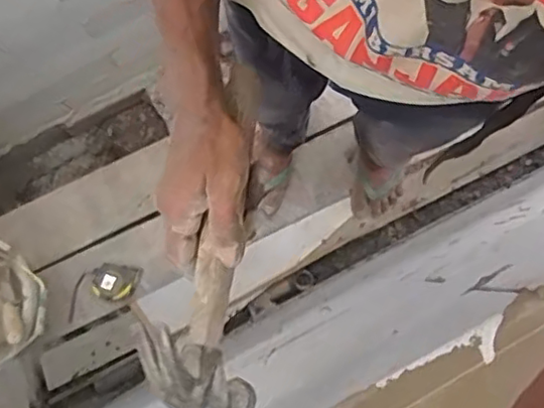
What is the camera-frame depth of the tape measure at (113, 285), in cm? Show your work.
Edges: (90, 281), (140, 281)
Real span across the line of sight ≈ 11.2 cm
Apparent span = 140 - 90 = 50 px
Focal length ≈ 630 px
Distance = focal length * real span / apparent span = 630 * 11.2 / 50 = 141.1 cm
